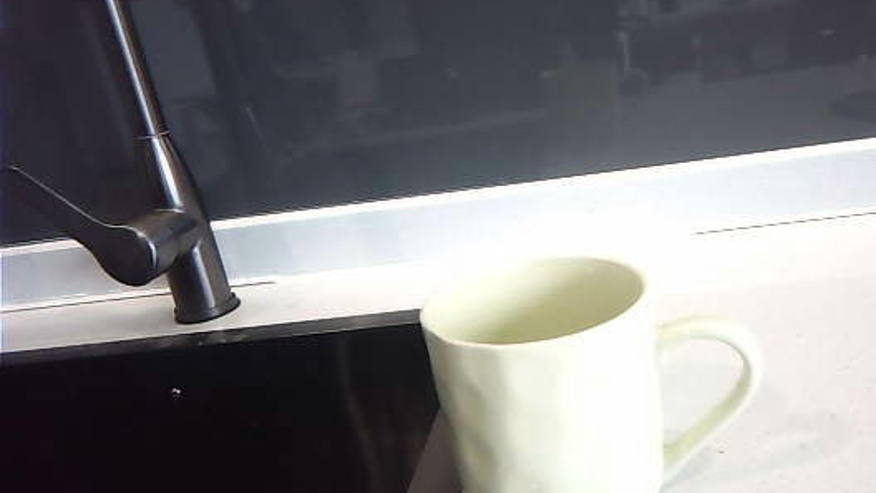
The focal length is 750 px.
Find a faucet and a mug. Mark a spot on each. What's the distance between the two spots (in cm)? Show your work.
Faucet: at (168, 241), depth ≈ 53.1 cm
Mug: at (543, 346), depth ≈ 24.8 cm
Difference across the image ≈ 26.5 cm
Depth difference = 53.1 - 24.8 = 28.3 cm
Total distance = √(difference across the image² + depth difference²) = √(26.5² + 28.3²) = 38.8 cm
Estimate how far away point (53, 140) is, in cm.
63.5
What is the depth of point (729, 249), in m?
0.56
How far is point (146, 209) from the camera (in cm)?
56.5
